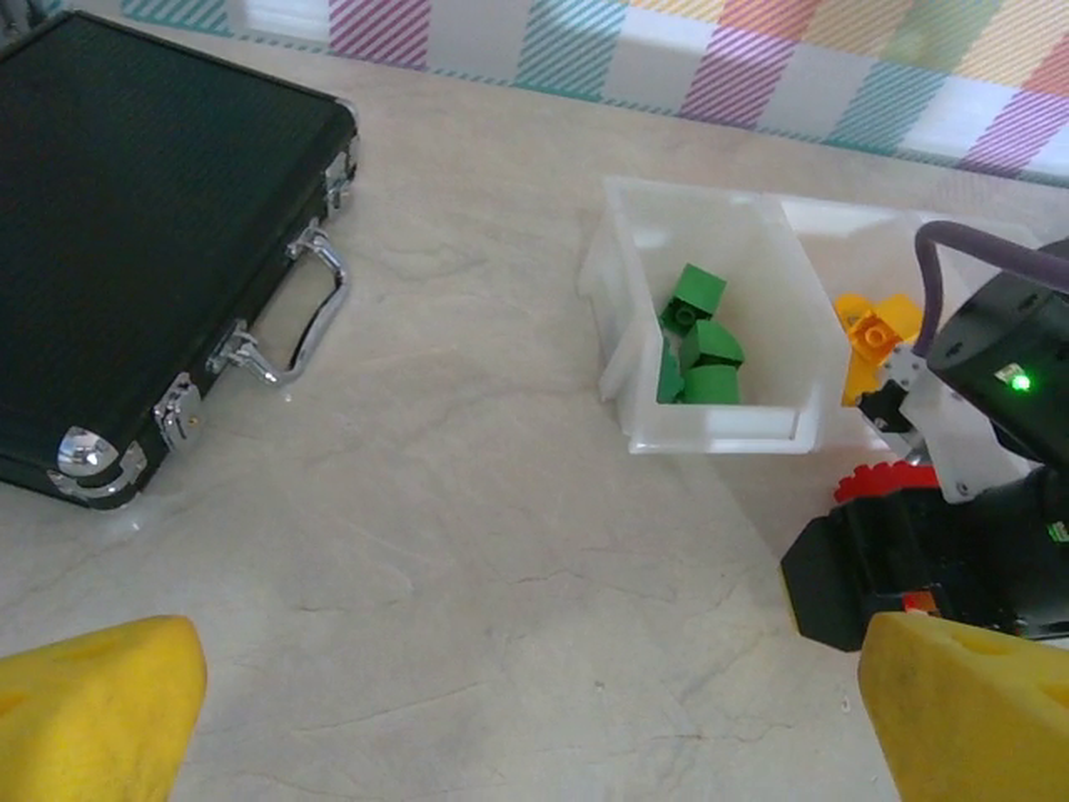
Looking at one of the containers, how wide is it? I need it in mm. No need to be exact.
about 152 millimetres
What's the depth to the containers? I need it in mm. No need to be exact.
about 382 millimetres
